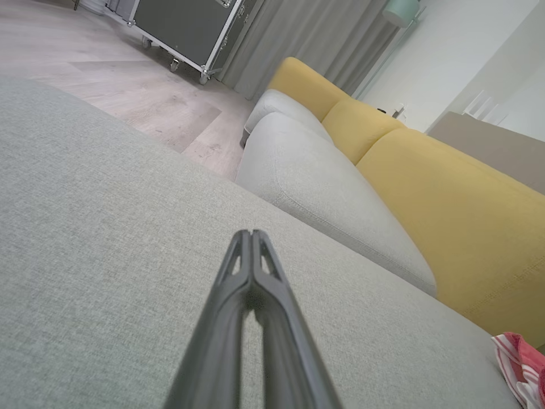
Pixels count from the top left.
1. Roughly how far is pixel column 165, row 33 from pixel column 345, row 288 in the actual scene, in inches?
It's about 100.3 inches.
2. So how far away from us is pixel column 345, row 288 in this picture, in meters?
I'd estimate 0.323 meters.
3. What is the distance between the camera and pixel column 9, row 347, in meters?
Approximately 0.109 meters.
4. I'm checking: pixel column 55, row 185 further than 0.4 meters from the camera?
nope
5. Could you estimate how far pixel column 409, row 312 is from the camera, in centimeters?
The depth is 37.7 centimeters.
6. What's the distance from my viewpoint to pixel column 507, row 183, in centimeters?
Around 87.3 centimeters.
